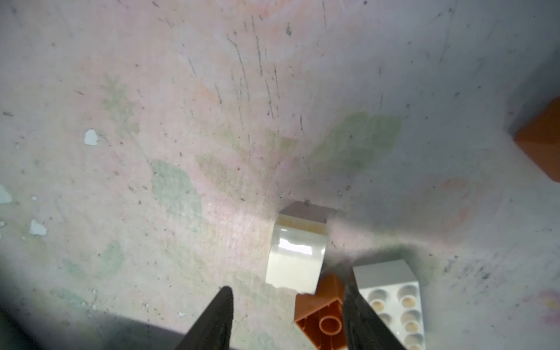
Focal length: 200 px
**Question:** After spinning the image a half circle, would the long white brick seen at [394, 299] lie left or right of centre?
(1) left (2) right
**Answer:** (1) left

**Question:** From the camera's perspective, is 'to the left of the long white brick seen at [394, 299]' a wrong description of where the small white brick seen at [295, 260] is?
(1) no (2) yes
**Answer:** (1) no

